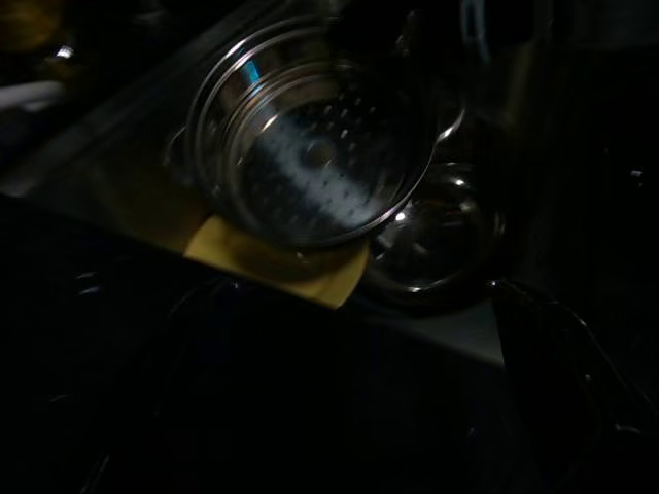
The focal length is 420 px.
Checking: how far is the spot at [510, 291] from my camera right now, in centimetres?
9.6 cm
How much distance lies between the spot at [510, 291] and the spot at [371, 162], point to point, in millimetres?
233 mm
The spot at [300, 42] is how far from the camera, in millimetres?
347 mm
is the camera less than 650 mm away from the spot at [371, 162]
Yes
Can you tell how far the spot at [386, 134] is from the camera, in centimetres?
31.8 cm
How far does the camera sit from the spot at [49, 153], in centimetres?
32.6 cm
